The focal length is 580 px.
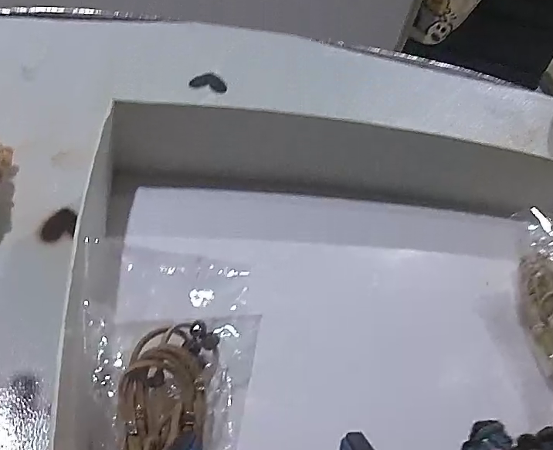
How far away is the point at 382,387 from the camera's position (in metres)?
0.267

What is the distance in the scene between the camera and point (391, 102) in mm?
459

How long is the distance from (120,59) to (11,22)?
0.391ft

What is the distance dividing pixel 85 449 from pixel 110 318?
71 mm

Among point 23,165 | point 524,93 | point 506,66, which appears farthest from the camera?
point 506,66

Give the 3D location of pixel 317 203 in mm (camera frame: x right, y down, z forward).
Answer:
(25, -13, 347)

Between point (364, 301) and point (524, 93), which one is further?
point (524, 93)

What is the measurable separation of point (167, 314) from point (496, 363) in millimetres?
177

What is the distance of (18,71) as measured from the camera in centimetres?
39.2

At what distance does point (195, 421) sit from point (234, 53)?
0.323 meters

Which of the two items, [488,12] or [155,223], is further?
[488,12]

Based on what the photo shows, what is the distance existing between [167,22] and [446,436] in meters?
0.398

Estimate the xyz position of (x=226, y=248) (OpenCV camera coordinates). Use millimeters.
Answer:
(-27, 12, 308)

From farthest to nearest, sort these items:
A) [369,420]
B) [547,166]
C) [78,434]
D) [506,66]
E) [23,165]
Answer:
[506,66]
[547,166]
[23,165]
[369,420]
[78,434]

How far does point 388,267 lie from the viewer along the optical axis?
32.4cm

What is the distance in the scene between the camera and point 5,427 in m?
0.216

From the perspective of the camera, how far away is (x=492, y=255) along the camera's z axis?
1.156ft

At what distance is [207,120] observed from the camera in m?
0.317

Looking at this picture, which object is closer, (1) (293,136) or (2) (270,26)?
(1) (293,136)

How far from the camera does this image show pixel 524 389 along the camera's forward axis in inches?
11.20

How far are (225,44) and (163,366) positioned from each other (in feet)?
1.039

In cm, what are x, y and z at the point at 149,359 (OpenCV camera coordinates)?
(-5.3, 5.5, 23.0)

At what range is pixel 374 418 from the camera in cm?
25.5
